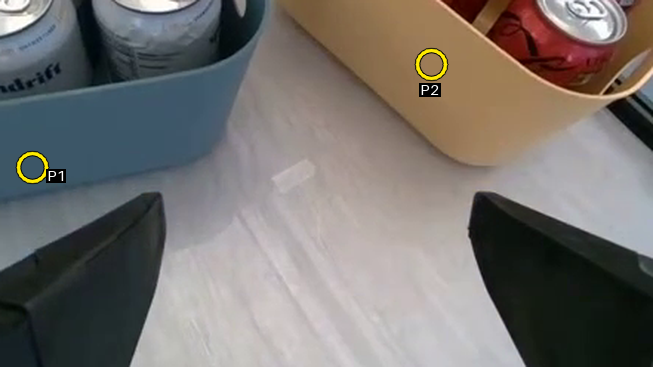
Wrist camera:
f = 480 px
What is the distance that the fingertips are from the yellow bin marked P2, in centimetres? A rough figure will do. Approximately 22 cm
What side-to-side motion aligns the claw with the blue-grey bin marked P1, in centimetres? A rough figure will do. 14 cm to the left
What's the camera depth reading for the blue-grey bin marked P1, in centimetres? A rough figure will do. Approximately 24 cm
